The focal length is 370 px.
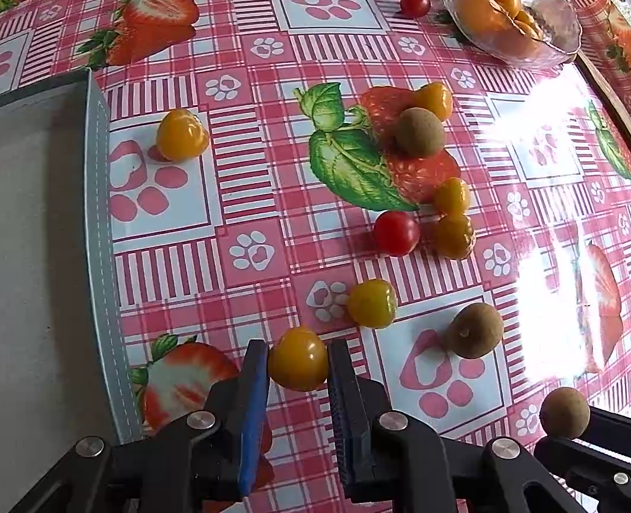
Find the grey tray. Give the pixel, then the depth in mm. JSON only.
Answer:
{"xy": [99, 206], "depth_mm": 137}

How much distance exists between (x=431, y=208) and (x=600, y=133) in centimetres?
21.7

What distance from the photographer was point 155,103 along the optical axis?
0.172 metres

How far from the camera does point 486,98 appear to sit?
0.215 m

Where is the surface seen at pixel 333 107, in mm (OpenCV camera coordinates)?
(10, -81, 189)

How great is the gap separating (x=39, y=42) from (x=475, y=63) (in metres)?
0.314

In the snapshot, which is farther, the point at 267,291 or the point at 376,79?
the point at 376,79

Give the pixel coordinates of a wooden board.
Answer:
(607, 93)

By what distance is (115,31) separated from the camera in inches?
7.09

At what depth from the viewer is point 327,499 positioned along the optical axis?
143 millimetres

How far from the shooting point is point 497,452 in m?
0.064

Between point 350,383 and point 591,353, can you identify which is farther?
point 591,353

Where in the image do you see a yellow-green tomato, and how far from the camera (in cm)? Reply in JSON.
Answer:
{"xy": [372, 303], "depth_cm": 15.1}

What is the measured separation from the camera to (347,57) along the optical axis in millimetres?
201

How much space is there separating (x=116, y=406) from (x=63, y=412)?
0.160ft

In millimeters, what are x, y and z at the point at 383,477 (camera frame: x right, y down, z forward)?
(15, 48, 68)

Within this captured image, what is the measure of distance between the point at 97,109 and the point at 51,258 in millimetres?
74

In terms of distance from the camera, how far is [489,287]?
0.593 ft

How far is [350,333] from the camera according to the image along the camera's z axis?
0.163m

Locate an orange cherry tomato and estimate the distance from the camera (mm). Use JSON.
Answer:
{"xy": [298, 359], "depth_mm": 111}

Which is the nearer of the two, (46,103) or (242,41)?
(46,103)

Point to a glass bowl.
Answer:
(557, 27)
